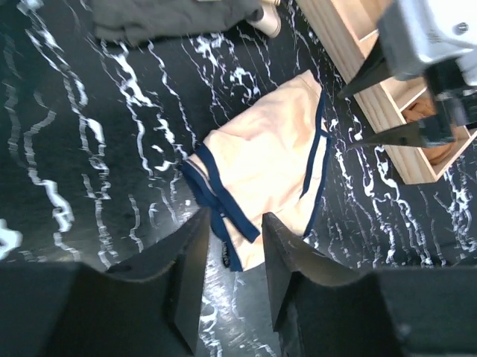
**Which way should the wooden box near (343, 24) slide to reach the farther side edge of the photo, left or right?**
left

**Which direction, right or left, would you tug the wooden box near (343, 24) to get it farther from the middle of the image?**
right

